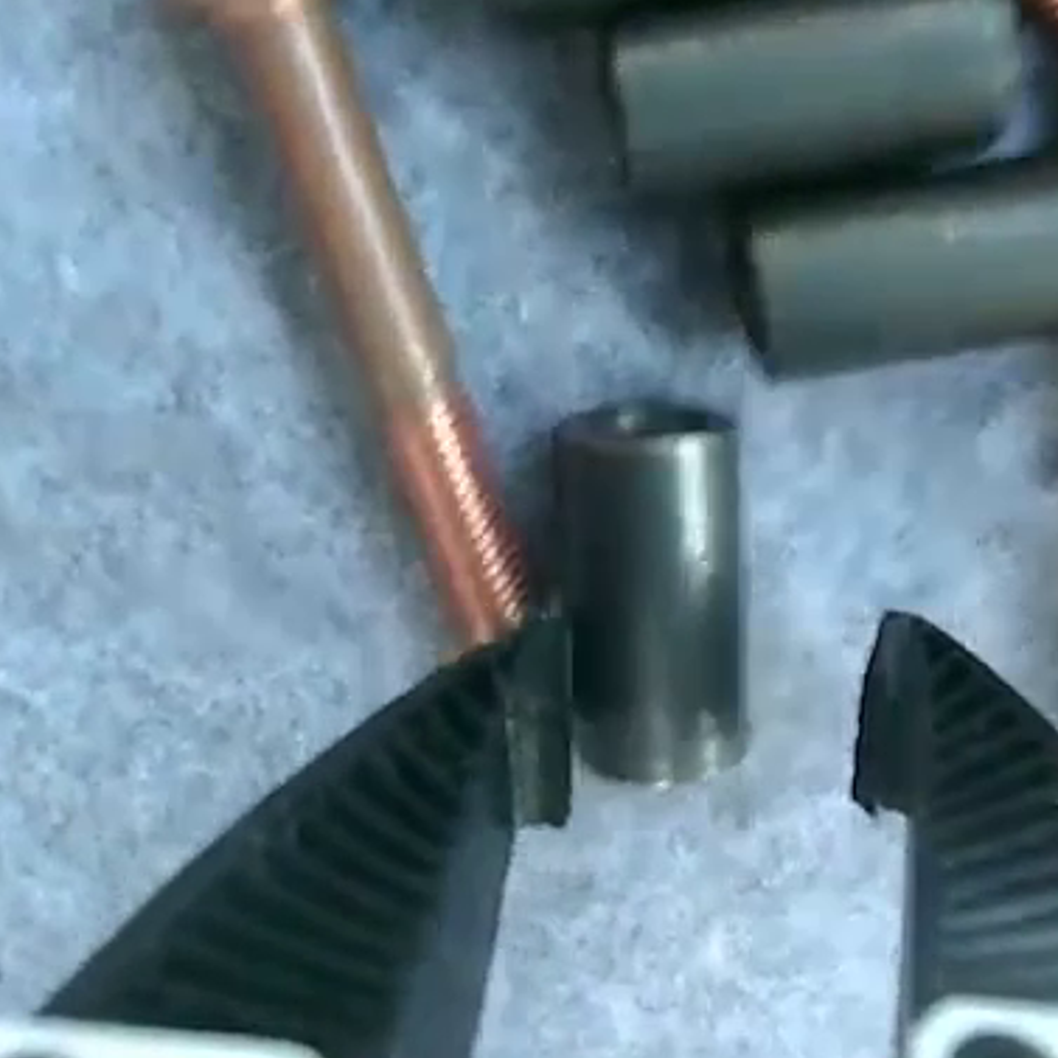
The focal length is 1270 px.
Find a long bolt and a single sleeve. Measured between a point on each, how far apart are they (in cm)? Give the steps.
Long bolt: pixel (357, 231), depth ≈ 11.0 cm
Single sleeve: pixel (655, 568), depth ≈ 11.7 cm
Offset across the image ≈ 3.9 cm
Depth offset = 11.7 − 11.0 = 0.7 cm
Total distance = √(offset across the image² + depth offset²) = √(3.9² + 0.7²) = 4.0 cm
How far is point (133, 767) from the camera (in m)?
0.126
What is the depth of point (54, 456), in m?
0.119
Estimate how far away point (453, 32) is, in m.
0.113
